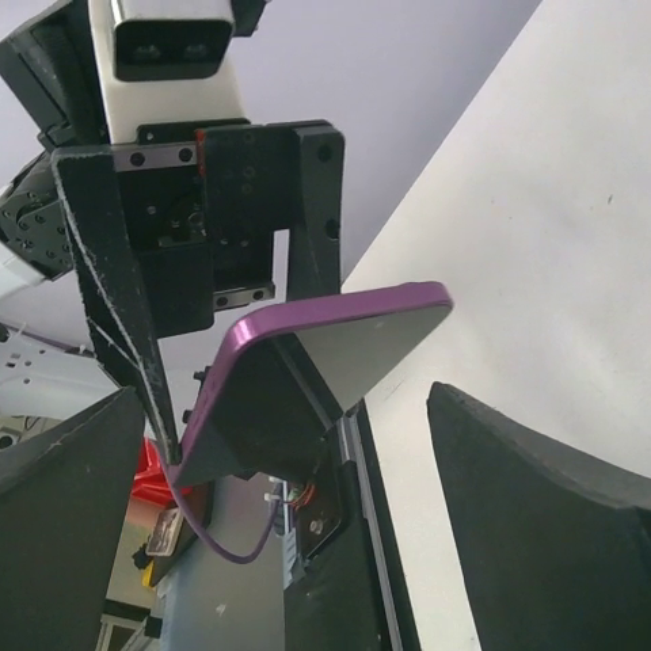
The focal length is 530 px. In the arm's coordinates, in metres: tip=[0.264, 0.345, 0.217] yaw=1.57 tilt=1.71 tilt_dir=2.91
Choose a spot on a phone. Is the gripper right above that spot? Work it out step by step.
Phone: pixel (297, 362)
Where the gripper would land: (286, 394)
Offset right in the image ≈ 0.012 m
Offset up in the image ≈ 0.000 m
Image right, in the arm's axes = (cos(yaw), sin(yaw)) = (cos(1.57), sin(1.57)) = (0.001, 1.000)
Image up, in the arm's axes = (-sin(yaw), cos(yaw)) = (-1.000, 0.001)
Move = offset right × image right + offset up × image up = 0.012 × (0.001, 1.000) + 0.000 × (-1.000, 0.001) = (0.000, 0.012) m
Target = tip + move = (0.264, 0.345) + (0.000, 0.012) = (0.264, 0.357) m
Length of the move = √(0.000² + 0.012²) = 0.012 m
Lined up (within 0.02 m)? 0.012 < 0.02, so yes
